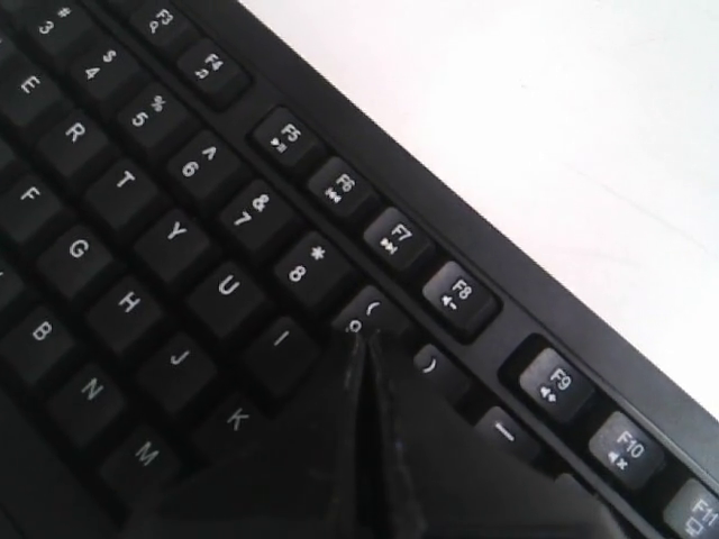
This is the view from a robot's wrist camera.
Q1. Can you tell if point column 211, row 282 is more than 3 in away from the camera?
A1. yes

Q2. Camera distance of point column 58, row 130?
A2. approximately 5.5 in

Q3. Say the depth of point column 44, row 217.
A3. approximately 5.3 in

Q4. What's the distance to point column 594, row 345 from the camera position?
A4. approximately 5.0 in

